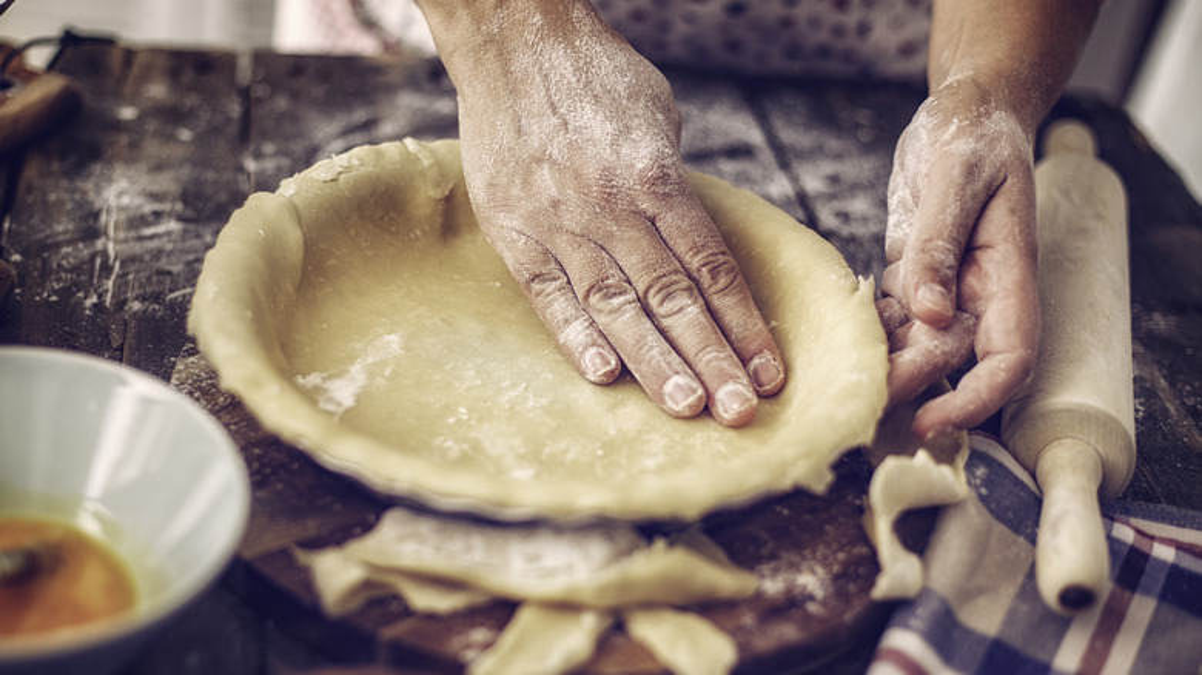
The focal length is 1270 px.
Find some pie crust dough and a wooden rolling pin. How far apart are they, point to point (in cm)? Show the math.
Pie crust dough: at (486, 373), depth ≈ 55.7 cm
Wooden rolling pin: at (1076, 367), depth ≈ 54.6 cm
Difference across the image ≈ 25.5 cm
Depth difference = 55.7 − 54.6 = 1.1 cm
Straight-line distance = √(difference across the image² + depth difference²) = √(25.5² + 1.1²) = 25.5 cm
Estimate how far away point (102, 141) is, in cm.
73.1
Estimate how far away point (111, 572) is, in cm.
43.0
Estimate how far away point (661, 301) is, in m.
0.557
